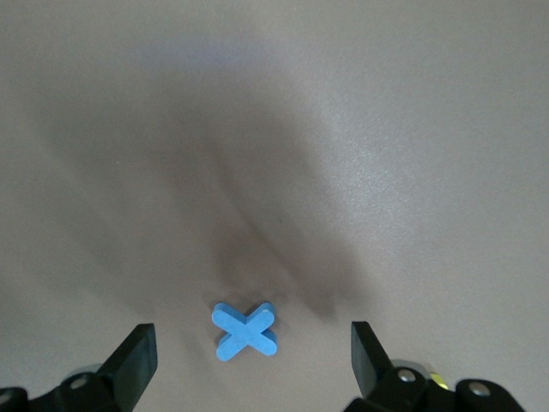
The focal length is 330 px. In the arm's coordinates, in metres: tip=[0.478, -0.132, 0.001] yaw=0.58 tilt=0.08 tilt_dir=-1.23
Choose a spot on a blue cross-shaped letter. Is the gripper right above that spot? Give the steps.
Blue cross-shaped letter: at (244, 330)
Going straight down, the gripper lands at: (255, 325)
Gap right in the image: about -0.005 m
Gap up in the image: about -0.003 m
Image right, in the arm's axes = (cos(yaw), sin(yaw)) = (cos(0.58), sin(0.58)) = (0.836, 0.548)
Image up, in the arm's axes = (-sin(yaw), cos(yaw)) = (-0.548, 0.836)
Move = gap right * image right + gap up * image up = -0.005 * (0.836, 0.548) + (-0.003) * (-0.548, 0.836) = (-0.003, -0.005) m
Target = tip + move = (0.478, -0.132) + (-0.003, -0.005) = (0.475, -0.137) m
Length of the move = sqrt((-0.003)^2 + (-0.005)^2) = 0.006 m
Lined up (within 0.02 m)? 0.006 < 0.02, so yes
